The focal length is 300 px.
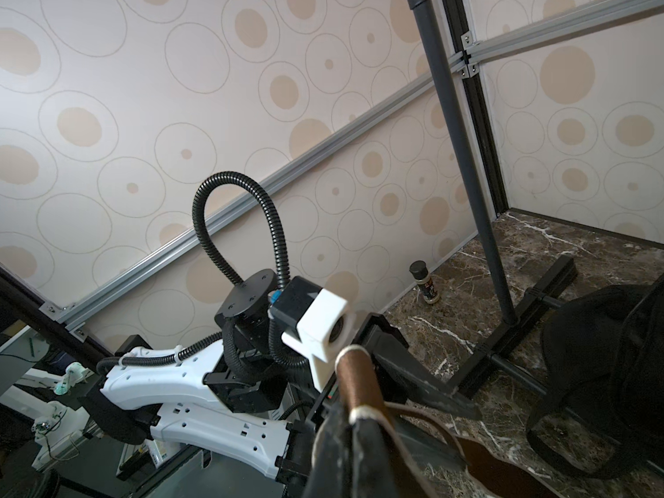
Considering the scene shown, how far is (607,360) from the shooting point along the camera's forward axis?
411mm

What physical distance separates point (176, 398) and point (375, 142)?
1.991 ft

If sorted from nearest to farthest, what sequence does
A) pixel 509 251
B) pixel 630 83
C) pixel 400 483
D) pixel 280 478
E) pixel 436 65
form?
1. pixel 400 483
2. pixel 436 65
3. pixel 280 478
4. pixel 630 83
5. pixel 509 251

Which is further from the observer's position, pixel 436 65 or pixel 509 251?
pixel 509 251

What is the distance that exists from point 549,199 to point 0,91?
1104 mm

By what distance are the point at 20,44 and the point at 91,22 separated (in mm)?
101

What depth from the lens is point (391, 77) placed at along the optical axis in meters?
0.680

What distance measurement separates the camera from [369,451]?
71mm

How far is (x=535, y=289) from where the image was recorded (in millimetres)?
567

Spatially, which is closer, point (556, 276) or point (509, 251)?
point (556, 276)

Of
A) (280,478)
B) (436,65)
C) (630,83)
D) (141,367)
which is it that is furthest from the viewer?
(630,83)

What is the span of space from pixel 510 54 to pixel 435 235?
437 millimetres

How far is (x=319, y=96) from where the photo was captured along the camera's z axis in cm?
63.7

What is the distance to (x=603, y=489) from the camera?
0.356 meters

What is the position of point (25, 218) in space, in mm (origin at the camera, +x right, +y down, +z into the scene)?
(-508, -48, 531)

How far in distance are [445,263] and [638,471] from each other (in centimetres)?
51.6

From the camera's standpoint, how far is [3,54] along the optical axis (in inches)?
18.41

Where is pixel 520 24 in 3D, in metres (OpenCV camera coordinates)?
(0.385, -0.426, 0.576)

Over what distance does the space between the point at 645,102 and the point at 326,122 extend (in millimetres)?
581

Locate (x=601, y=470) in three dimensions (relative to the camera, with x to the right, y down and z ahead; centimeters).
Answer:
(34.3, 26.1, 35.4)

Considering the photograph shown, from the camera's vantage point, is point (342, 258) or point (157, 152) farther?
point (342, 258)

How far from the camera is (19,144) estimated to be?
50.2 cm

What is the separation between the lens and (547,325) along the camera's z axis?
48.2cm
